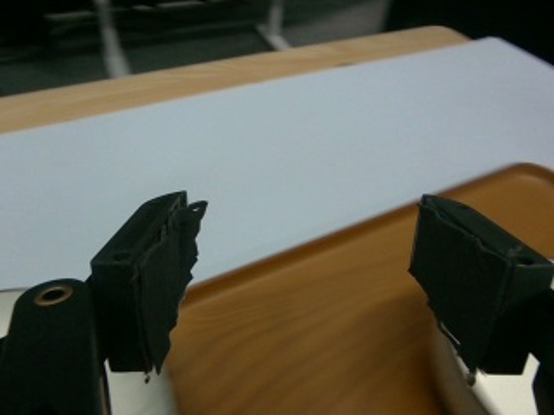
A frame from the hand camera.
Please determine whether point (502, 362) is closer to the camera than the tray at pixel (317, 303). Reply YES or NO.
YES.
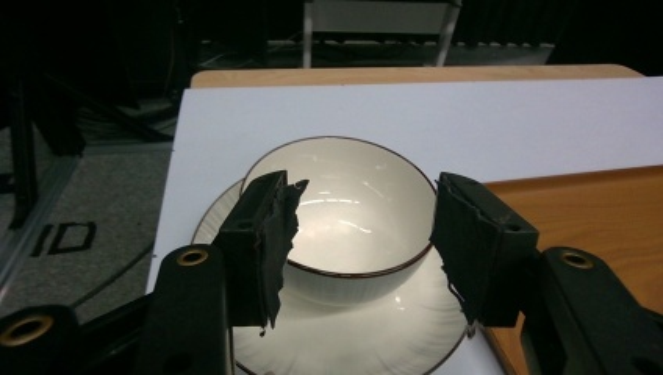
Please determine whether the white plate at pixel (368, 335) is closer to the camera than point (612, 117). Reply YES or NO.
YES.
